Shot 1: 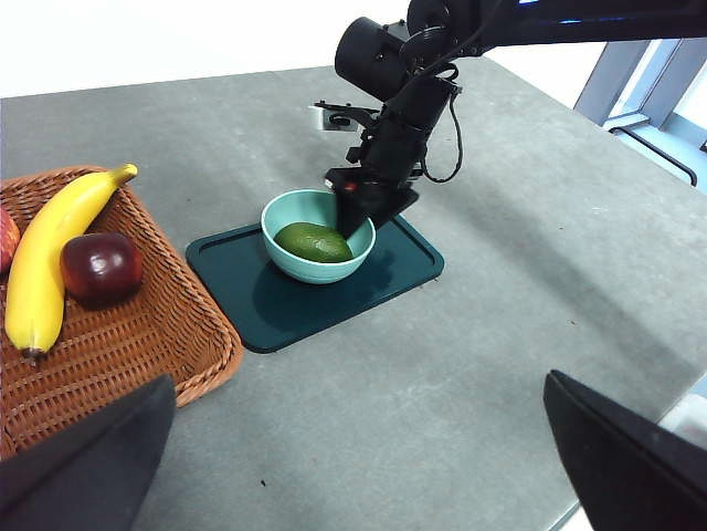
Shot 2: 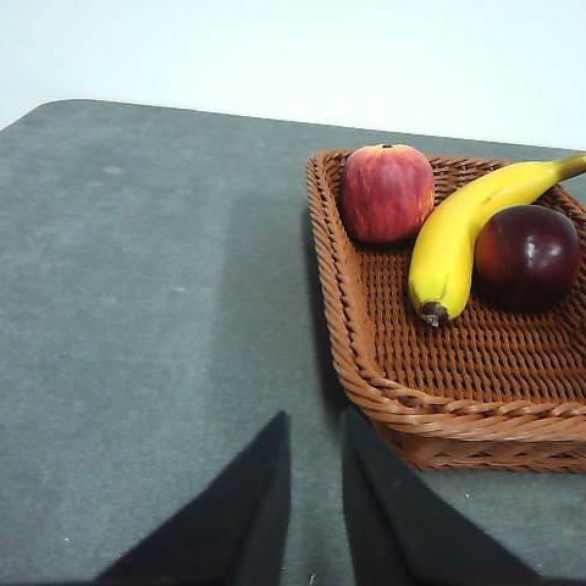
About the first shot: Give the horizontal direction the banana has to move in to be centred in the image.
right
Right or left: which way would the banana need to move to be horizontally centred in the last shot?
left
